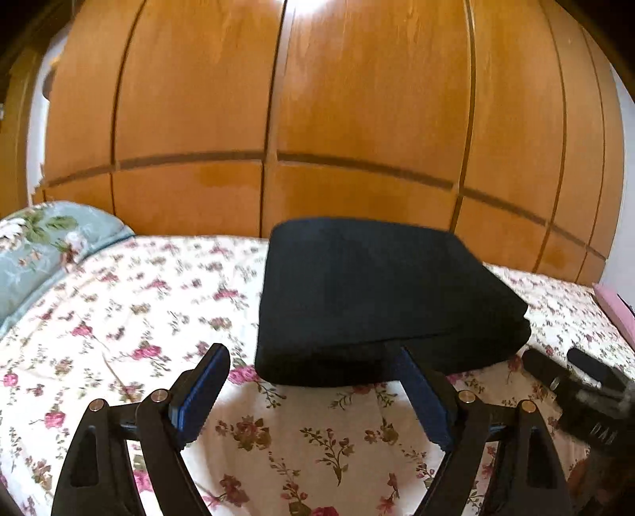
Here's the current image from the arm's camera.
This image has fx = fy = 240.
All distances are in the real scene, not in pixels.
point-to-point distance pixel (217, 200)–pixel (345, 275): 0.34 m
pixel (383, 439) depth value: 0.14 m
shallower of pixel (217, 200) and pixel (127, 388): pixel (127, 388)
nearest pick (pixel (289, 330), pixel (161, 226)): pixel (289, 330)
